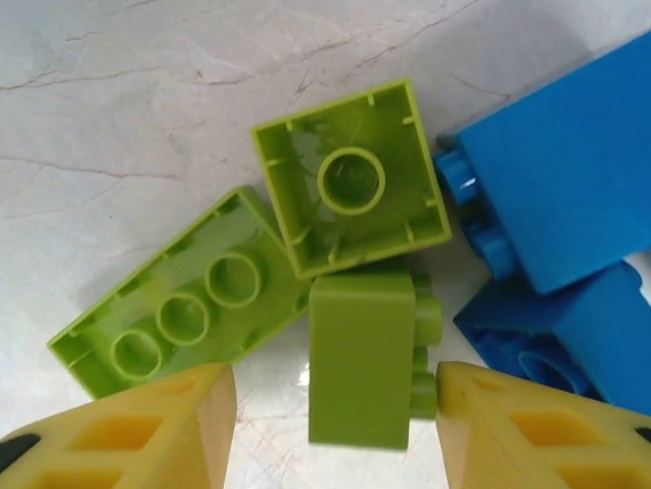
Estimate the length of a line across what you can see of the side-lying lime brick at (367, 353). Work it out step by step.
Real span ≈ 2.3 cm
Edge pixels: (309, 353), (426, 355)
Span in the image = √((426 − 309)² + (355 − 353)²) = 117 px
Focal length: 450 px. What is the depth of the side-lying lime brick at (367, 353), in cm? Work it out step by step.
Depth = focal length × real span / span in the image = 450 × 2.3 / 117 = 8.8 cm
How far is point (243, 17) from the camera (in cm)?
10.4
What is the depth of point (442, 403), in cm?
8.7
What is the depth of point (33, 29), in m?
0.110
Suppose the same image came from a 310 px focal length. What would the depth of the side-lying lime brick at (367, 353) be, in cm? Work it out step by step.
Depth = focal length × real span / span in the image = 310 × 2.3 / 117 = 6.1 cm
